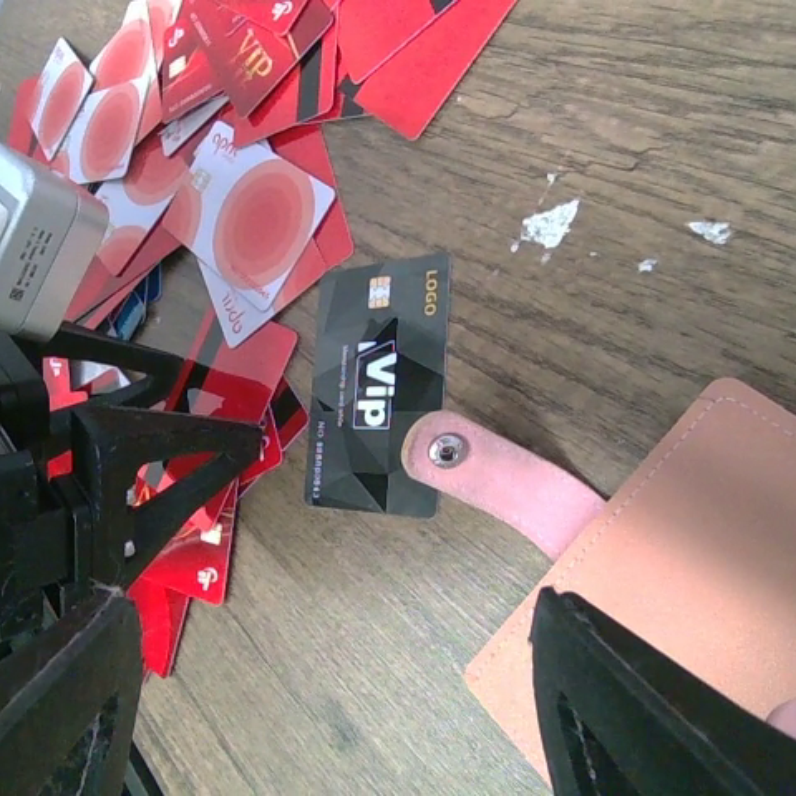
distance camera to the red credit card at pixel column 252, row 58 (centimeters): 27
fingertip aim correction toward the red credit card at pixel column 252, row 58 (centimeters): left 4 and up 9
